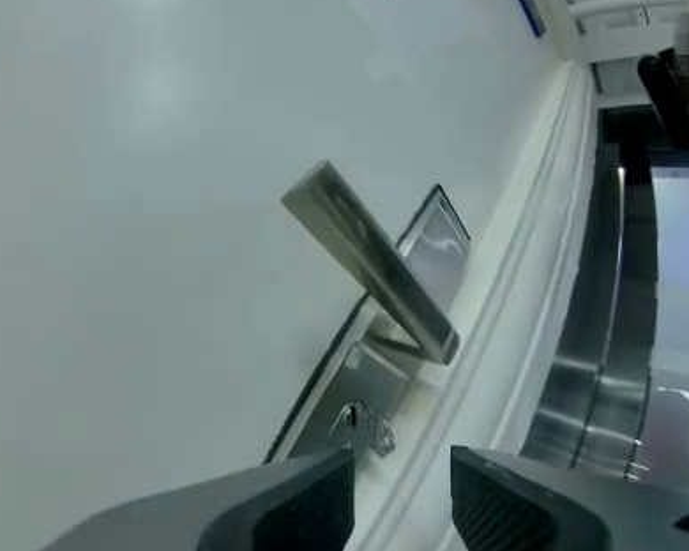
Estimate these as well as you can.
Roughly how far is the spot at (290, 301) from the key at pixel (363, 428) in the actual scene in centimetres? 10.4
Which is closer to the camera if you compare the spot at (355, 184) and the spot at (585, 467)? spot at (355, 184)
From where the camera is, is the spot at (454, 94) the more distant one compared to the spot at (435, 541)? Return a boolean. true
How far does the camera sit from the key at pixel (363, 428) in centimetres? 17.2
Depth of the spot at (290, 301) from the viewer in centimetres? 16.3
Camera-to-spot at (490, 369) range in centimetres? 21.3
